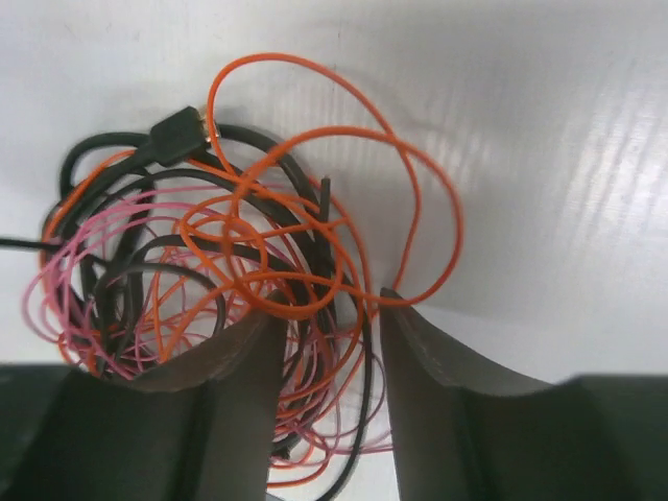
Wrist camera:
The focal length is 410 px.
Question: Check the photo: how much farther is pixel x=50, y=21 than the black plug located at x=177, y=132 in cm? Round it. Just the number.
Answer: 4

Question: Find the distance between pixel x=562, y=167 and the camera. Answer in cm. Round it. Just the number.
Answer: 12

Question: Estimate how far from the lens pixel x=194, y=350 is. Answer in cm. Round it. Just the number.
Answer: 9

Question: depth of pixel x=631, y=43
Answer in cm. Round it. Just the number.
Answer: 11

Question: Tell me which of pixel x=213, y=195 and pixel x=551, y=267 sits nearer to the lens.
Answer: pixel x=551, y=267

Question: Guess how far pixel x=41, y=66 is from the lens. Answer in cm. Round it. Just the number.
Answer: 19

